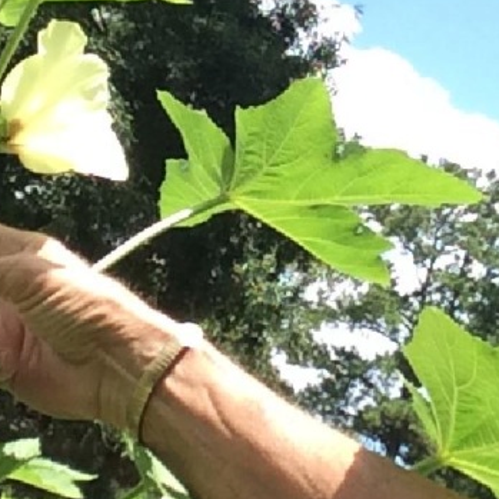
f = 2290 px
Q1. How far away from the viewer does the yellow wristband at [159, 373] sit?
A1. I'd estimate 45.9 in.

